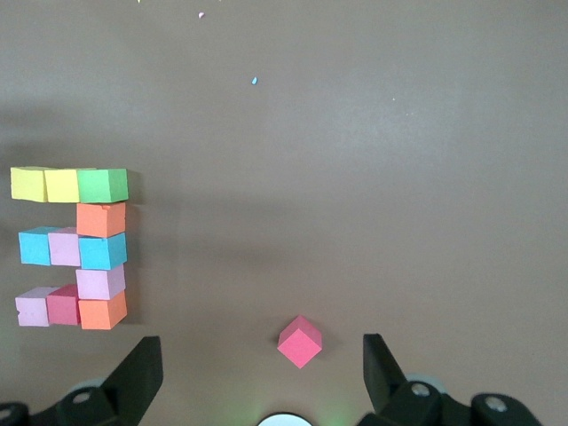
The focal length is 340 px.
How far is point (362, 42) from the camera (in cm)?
59.0
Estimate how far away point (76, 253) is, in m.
0.647
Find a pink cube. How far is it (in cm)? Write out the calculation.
Pixel: (300, 337)
Opposite edges: (286, 356), (314, 327)
Apparent size = sqrt((314 - 286)**2 + (356 - 327)**2) = 40 px
Real size ~ 7.6 cm
Distance from the camera = focal length * real size / apparent size = 340 * 7.6 / 40 = 64.6 cm
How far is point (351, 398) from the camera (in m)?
0.710
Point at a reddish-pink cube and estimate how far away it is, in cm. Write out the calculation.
Pixel: (64, 299)
Opposite edges: (61, 287), (64, 324)
Apparent size = sqrt((64 - 61)**2 + (324 - 287)**2) = 37 px
Real size ~ 7.2 cm
Distance from the camera = focal length * real size / apparent size = 340 * 7.2 / 37 = 66.2 cm
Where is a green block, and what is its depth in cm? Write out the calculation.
Pixel: (105, 185)
Opposite edges: (102, 170), (103, 202)
Apparent size = sqrt((103 - 102)**2 + (202 - 170)**2) = 32 px
Real size ~ 5.7 cm
Distance from the camera = focal length * real size / apparent size = 340 * 5.7 / 32 = 60.6 cm
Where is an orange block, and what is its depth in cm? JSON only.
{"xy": [99, 314], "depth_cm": 65.8}
